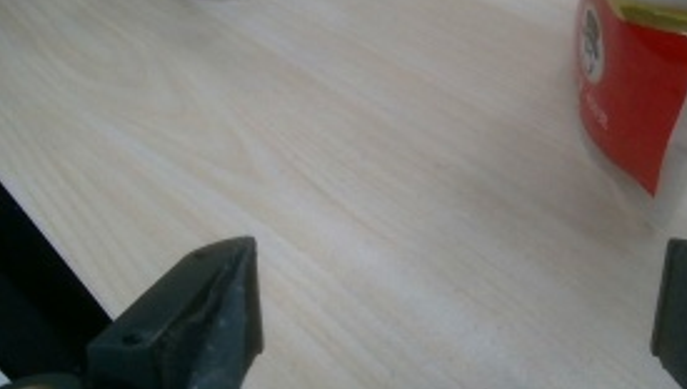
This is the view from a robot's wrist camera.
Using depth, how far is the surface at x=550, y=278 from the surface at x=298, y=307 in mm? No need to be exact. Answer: 73 millimetres
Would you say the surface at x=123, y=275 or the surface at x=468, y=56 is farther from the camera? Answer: the surface at x=468, y=56
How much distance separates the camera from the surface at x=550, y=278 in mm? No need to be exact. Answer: 149 millimetres
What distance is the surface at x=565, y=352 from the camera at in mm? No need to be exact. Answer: 134 millimetres
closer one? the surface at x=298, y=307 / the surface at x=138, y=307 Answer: the surface at x=138, y=307
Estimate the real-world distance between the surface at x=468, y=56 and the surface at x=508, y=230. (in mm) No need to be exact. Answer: 86 millimetres
